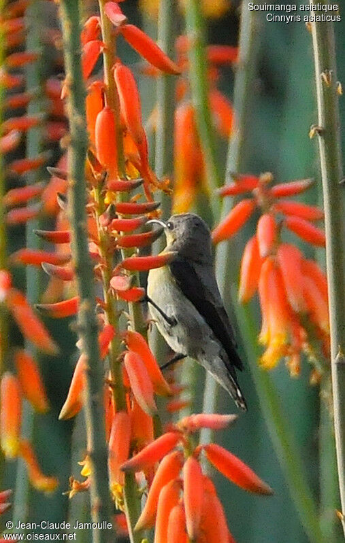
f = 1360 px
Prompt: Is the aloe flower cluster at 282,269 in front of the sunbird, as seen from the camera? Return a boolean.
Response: True

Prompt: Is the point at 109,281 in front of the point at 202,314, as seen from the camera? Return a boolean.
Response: True

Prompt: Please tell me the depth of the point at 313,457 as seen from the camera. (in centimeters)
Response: 66.8 centimetres

